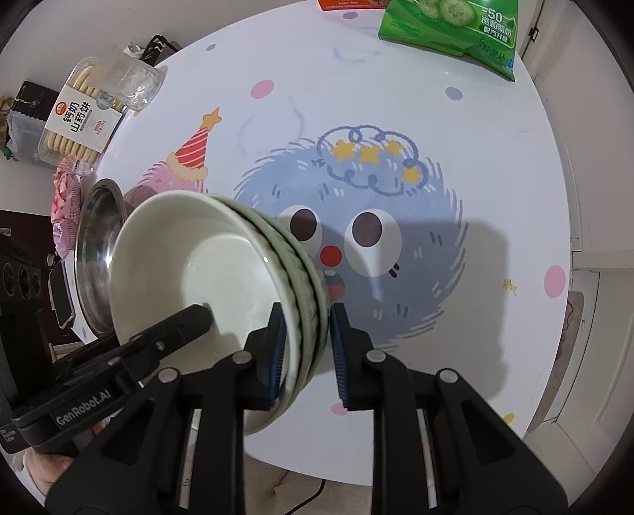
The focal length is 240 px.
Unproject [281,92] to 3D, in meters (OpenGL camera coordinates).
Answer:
(-0.023, 0.142, -0.188)

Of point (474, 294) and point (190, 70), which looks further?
point (190, 70)

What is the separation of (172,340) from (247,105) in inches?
8.18

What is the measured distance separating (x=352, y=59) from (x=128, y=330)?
0.269 m

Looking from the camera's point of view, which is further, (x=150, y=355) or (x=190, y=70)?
(x=190, y=70)

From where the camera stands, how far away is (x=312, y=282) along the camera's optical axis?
0.103 m

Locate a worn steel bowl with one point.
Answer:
(94, 253)

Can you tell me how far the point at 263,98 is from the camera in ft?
0.636

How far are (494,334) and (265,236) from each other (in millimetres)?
165

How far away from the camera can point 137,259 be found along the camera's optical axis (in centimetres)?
11.3

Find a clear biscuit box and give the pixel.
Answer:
(79,115)

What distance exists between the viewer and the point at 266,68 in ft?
0.643

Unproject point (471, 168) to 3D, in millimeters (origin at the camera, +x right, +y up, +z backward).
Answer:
(116, 56, -136)

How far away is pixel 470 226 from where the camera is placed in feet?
0.446

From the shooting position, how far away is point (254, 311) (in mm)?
132

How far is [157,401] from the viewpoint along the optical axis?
5.0 cm

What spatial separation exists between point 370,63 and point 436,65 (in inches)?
2.35

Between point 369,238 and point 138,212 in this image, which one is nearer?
point 138,212

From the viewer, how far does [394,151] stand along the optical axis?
15.5 centimetres

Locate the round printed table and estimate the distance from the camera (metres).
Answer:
[396,91], 0.155 metres

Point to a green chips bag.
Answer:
(447, 23)

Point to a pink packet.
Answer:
(65,194)
